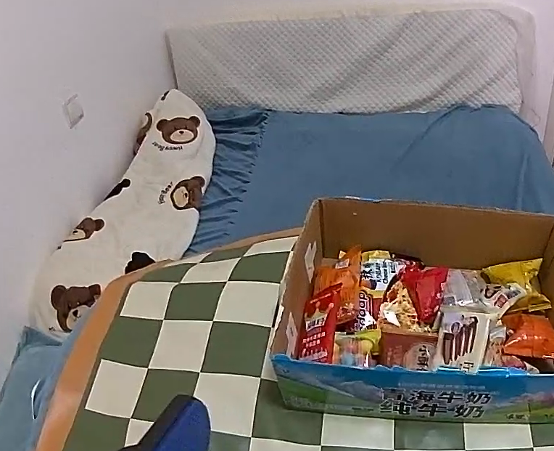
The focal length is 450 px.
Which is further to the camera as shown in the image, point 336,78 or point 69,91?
point 336,78

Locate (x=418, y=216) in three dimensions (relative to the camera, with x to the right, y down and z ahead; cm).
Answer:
(18.0, -1.3, 55.1)

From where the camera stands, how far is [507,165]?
132.0 centimetres

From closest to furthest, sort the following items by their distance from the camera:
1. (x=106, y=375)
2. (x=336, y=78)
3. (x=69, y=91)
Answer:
(x=106, y=375), (x=69, y=91), (x=336, y=78)

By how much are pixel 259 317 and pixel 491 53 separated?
1571 mm

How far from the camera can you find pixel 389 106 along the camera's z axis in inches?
70.57

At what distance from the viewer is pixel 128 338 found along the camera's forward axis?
57.3 cm

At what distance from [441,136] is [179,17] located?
1231mm

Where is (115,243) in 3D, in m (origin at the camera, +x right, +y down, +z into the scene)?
(-0.468, 0.042, 1.222)

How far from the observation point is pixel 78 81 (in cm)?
128.6

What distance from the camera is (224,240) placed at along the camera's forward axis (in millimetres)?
1306

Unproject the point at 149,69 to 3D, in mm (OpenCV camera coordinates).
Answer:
(-547, -632, 1706)

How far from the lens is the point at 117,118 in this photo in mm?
1516

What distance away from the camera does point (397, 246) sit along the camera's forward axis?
1.931ft

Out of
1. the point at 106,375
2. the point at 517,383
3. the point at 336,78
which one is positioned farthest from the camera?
the point at 336,78

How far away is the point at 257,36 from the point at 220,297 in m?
1.45

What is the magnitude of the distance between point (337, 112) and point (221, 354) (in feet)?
4.87

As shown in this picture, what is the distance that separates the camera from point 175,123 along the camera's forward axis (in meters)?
1.61

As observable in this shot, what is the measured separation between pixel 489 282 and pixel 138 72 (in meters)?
1.53

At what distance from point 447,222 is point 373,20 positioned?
136.1 cm

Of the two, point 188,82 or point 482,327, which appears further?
point 188,82

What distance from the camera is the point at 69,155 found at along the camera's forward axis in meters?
1.27
